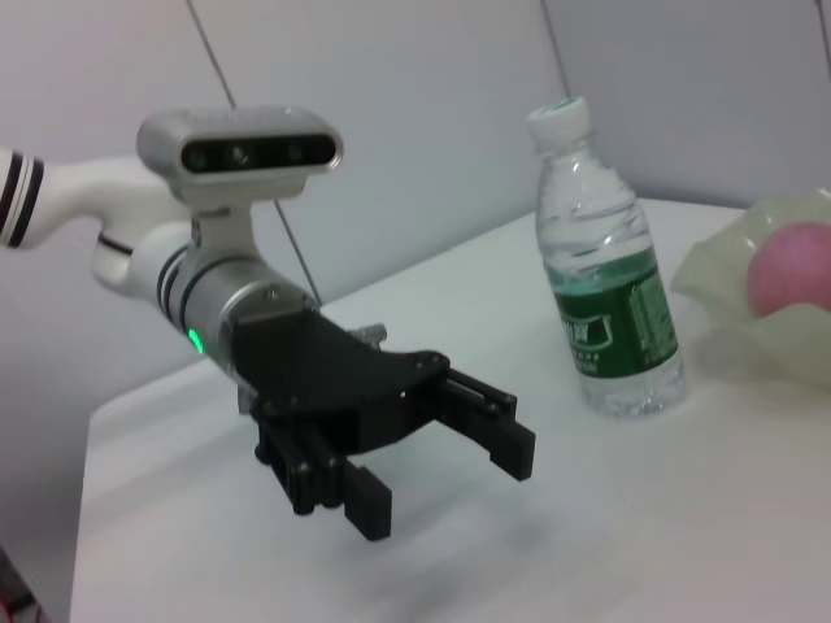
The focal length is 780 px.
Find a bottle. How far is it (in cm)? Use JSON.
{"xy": [604, 279], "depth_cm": 40.4}
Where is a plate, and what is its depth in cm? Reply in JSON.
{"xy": [727, 266], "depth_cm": 48.7}
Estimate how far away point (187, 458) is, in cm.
60.2
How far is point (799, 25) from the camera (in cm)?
56.6
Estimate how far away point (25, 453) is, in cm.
79.0
